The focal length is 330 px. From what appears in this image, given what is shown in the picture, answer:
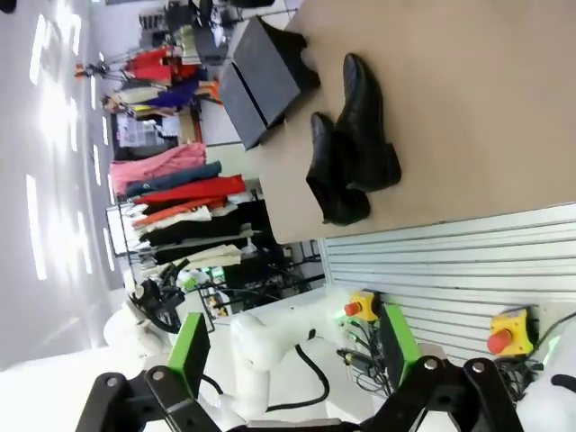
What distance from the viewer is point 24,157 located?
274.5 centimetres

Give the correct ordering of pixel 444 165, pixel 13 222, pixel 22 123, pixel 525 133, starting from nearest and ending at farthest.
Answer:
pixel 525 133 < pixel 444 165 < pixel 13 222 < pixel 22 123

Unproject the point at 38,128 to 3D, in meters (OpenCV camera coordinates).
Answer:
(-3.002, -1.117, 3.011)

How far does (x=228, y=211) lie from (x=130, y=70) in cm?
298.7

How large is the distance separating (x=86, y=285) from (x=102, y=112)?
2.982 m

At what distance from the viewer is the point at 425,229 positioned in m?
0.716

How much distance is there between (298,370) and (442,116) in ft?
3.709

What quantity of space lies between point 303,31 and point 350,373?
116.4 cm

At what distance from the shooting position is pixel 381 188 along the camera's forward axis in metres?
0.564

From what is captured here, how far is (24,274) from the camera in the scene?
2.503 m

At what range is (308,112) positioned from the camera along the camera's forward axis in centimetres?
81.2

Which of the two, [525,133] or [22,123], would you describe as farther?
[22,123]

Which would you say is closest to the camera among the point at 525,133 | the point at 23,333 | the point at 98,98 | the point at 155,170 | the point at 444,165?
the point at 525,133

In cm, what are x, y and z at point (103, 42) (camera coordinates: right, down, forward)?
(-337.1, -325.6, 467.6)

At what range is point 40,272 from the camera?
109.18 inches

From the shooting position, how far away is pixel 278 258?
11.112 ft

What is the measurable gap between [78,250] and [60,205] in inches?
25.63

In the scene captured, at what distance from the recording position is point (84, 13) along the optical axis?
404.3 cm

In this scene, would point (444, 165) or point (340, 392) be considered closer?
point (444, 165)

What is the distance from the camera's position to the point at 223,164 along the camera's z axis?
235.2 centimetres

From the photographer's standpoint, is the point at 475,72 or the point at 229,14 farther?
the point at 229,14

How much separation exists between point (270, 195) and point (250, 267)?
2.162 m

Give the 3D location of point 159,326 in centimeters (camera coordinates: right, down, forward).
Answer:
(-34.6, 28.4, 81.0)
